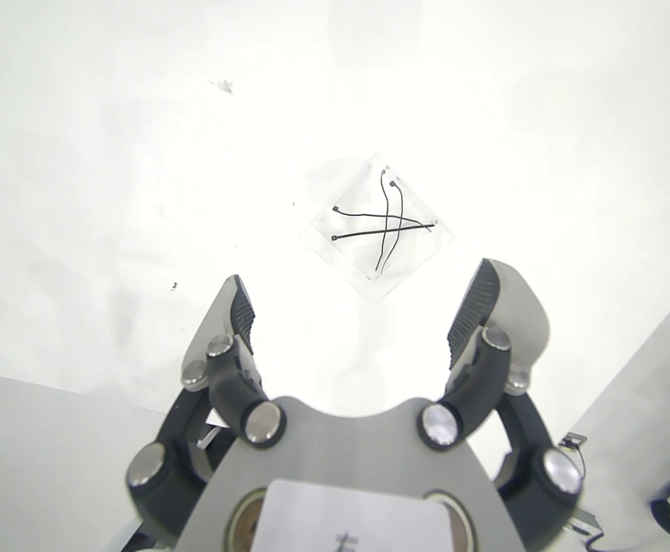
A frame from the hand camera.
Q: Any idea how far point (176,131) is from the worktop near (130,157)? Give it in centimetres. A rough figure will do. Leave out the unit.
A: 5
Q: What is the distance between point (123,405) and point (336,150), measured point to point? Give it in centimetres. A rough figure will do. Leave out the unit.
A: 44
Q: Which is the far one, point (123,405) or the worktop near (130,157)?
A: point (123,405)
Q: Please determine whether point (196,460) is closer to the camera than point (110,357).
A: yep
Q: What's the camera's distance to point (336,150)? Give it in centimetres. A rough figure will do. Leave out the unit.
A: 20
